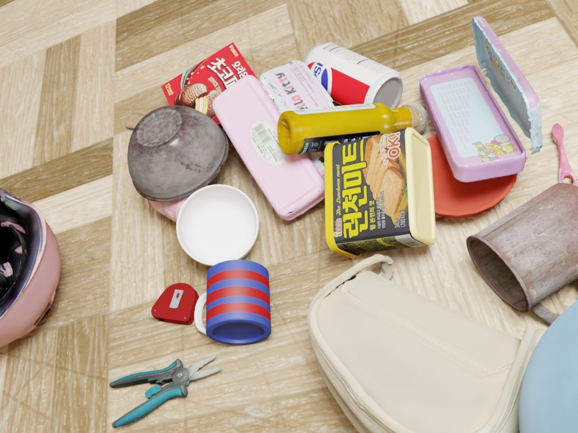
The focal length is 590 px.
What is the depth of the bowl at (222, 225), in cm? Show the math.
Endpoints: (175, 225), (259, 225)
Actual size ≈ 10.8 cm
Size in the image = 259 - 175 = 84 px
Depth = focal length × actual size / size in the image = 590 × 10.8 / 84 = 75.9 cm
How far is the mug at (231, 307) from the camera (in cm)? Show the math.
Endpoints: (236, 259), (236, 345)
Actual size ≈ 10.2 cm
Size in the image = 345 - 259 = 86 px
Depth = focal length × actual size / size in the image = 590 × 10.2 / 86 = 70.0 cm
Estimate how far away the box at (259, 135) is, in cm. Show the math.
Endpoints: (245, 76), (322, 199)
Actual size ≈ 19.0 cm
Size in the image = √((322 - 245)² + (199 - 76)²) = 145 px
Depth = focal length × actual size / size in the image = 590 × 19.0 / 145 = 77.3 cm
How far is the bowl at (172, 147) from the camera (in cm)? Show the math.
Endpoints: (127, 153), (228, 153)
Actual size ≈ 13.5 cm
Size in the image = 228 - 127 = 101 px
Depth = focal length × actual size / size in the image = 590 × 13.5 / 101 = 78.9 cm
